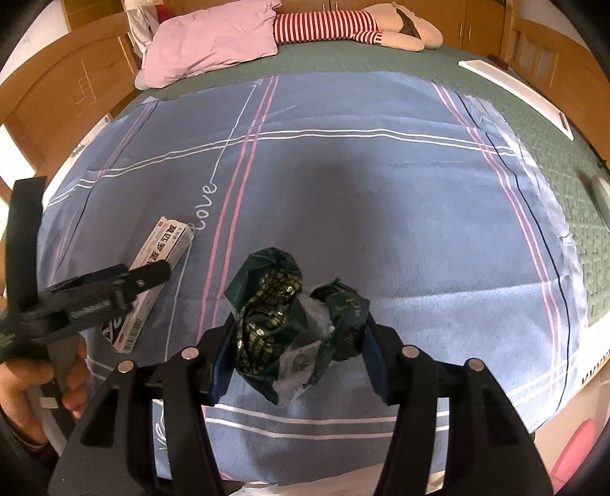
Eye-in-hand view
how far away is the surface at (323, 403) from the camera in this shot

134 millimeters.

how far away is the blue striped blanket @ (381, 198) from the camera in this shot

214 millimeters.

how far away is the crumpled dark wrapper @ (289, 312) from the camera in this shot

89 millimeters.

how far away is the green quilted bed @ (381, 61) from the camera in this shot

464 millimeters.

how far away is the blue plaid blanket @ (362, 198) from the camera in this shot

216 millimeters.

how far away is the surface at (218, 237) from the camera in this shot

213 millimeters.

